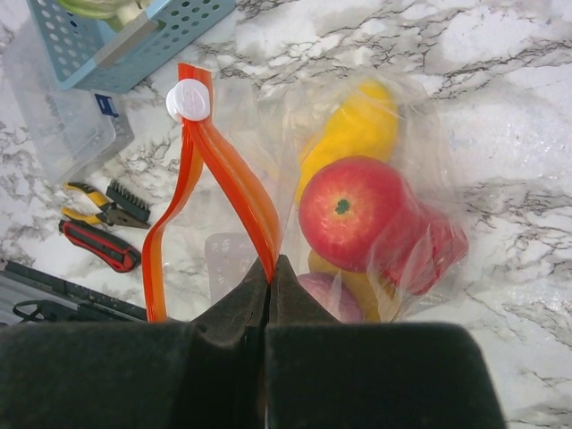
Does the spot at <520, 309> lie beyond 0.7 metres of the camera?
nope
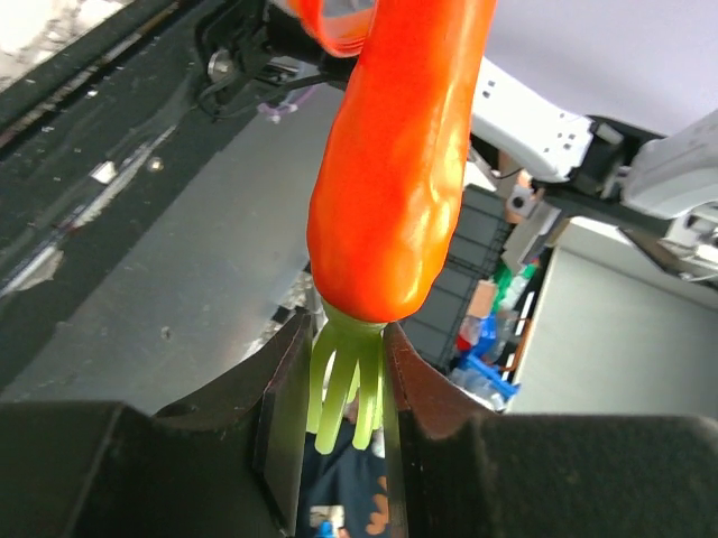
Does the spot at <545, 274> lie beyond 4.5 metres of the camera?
nope
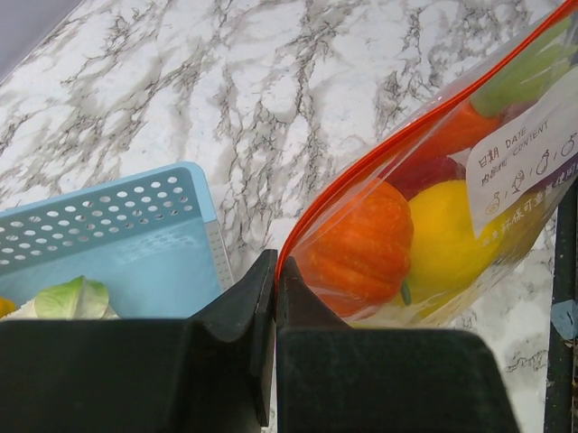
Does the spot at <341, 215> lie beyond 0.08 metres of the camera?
yep
